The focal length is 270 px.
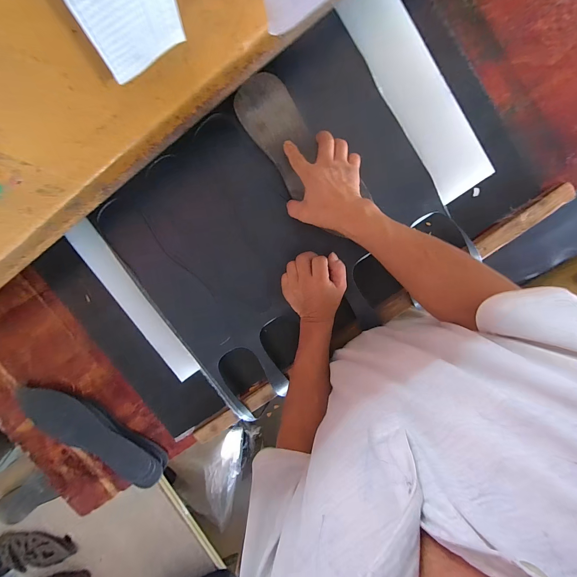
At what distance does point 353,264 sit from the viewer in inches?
19.46

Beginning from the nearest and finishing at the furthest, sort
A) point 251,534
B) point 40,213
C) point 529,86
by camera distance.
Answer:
point 251,534 < point 40,213 < point 529,86

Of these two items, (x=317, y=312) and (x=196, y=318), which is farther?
(x=196, y=318)

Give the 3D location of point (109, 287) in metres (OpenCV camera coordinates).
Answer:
(-0.344, -0.001, 0.520)

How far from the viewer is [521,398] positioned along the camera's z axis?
20.7 cm

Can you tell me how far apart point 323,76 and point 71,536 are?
136.4cm

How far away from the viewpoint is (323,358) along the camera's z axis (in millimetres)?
458

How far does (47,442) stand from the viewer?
61.2cm

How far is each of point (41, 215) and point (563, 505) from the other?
645 mm

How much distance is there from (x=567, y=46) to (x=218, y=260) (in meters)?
0.710

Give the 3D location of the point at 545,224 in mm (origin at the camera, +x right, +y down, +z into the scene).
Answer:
(1102, -273, 1161)

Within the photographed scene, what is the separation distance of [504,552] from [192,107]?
1.819 feet

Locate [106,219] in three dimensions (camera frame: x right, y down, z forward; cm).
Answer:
(-33.6, -12.7, 49.9)

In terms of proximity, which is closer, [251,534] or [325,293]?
[251,534]

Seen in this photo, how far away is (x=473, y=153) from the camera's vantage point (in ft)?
1.535

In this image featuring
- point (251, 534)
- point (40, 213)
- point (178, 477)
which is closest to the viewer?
point (251, 534)

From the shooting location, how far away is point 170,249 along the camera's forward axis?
1.657 feet

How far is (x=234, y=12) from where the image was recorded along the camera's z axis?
1.090 feet

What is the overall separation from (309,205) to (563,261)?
139.6 centimetres

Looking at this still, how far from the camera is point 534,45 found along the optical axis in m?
0.460

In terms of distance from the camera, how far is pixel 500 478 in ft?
0.578

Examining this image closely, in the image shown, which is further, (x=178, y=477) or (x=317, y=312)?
(x=178, y=477)

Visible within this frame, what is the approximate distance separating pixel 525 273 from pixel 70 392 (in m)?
1.717
